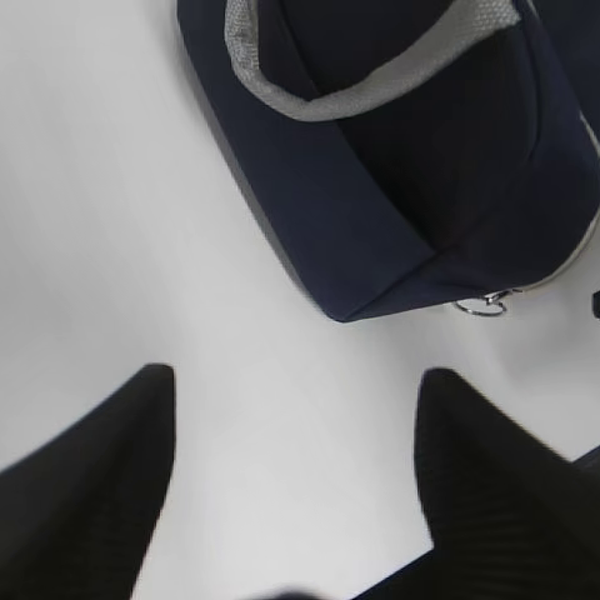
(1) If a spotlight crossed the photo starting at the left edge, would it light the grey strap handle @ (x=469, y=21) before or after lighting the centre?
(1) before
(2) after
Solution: 2
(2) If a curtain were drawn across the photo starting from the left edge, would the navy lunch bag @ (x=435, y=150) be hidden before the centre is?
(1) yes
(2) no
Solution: 2
